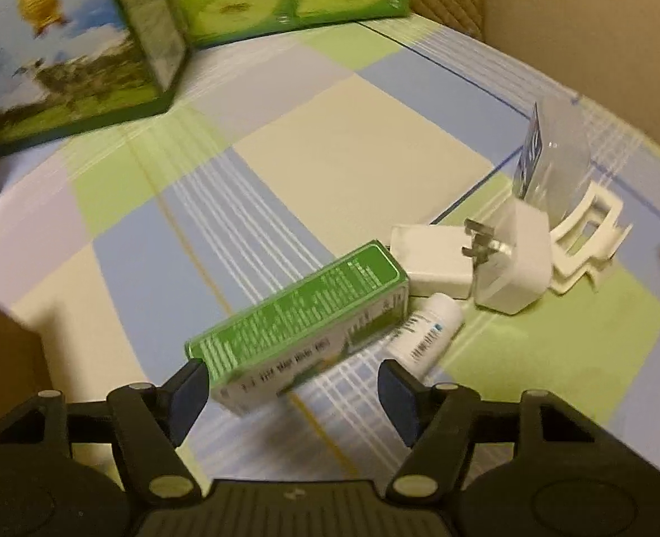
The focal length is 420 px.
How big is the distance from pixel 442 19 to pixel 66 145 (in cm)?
69.9

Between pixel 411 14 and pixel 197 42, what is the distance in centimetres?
26.3

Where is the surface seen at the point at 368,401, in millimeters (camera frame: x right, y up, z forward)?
(22, -74, 224)

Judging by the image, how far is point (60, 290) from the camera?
0.285m

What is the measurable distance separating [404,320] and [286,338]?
0.077 m

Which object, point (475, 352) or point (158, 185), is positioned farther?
point (158, 185)

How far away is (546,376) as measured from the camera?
0.215m

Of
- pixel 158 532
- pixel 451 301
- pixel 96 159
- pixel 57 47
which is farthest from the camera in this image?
pixel 96 159

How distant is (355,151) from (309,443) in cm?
22.0

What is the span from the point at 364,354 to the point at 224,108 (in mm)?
271

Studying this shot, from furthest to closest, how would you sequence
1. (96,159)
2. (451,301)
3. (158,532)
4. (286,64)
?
(286,64) → (96,159) → (451,301) → (158,532)

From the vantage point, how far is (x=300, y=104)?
14.21 inches

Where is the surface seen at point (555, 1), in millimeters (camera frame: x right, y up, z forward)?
(479, 540, 634)

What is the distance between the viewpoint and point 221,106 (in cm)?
37.4

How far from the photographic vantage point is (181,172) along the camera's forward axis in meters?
0.333

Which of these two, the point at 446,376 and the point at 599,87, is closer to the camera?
the point at 446,376

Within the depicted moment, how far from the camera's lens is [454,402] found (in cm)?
9.3

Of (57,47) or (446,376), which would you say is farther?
(57,47)

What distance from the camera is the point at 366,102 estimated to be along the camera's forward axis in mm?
352

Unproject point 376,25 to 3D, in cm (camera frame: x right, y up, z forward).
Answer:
(6.0, 28.2, 42.6)

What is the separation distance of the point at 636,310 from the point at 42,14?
0.530 metres

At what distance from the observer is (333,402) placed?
0.226 metres

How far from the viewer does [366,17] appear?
0.426 m
